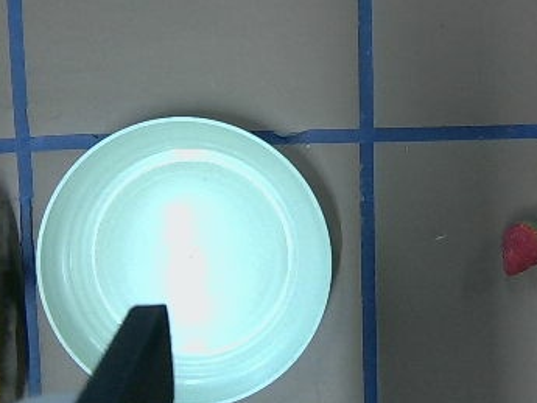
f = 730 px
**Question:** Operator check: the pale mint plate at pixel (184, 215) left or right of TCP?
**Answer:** left

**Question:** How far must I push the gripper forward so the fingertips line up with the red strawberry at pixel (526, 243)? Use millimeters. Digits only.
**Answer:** 325

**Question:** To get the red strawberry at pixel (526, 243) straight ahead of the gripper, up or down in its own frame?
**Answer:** down

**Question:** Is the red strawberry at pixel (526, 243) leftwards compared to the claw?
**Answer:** no

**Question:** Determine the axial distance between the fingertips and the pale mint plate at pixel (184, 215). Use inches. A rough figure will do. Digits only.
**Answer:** 13

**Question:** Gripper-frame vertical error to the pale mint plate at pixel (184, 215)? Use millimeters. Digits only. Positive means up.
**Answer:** -82

